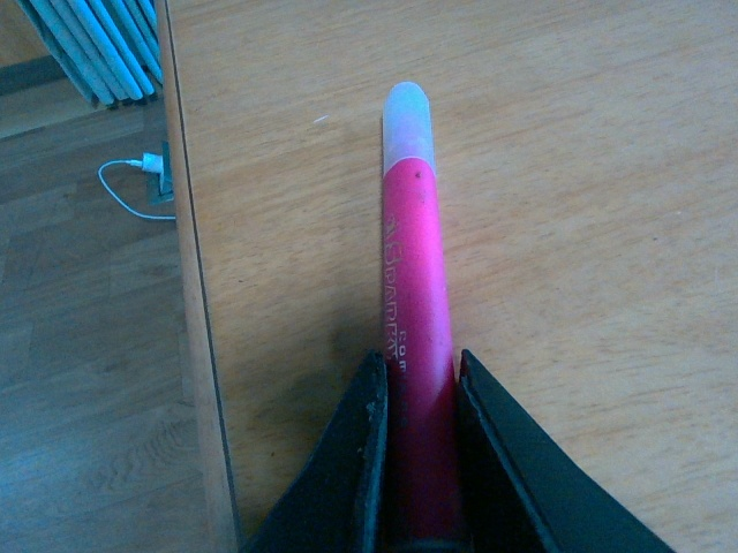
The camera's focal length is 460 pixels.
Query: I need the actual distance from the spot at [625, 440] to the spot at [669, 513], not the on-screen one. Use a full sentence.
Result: The straight-line distance between the spot at [625, 440] and the spot at [669, 513] is 0.6 inches.
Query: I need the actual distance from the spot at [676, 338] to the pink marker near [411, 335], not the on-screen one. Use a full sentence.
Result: The straight-line distance between the spot at [676, 338] and the pink marker near [411, 335] is 2.5 inches.
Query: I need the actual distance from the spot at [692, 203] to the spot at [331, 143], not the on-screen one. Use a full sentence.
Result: The straight-line distance between the spot at [692, 203] and the spot at [331, 143] is 4.3 inches.
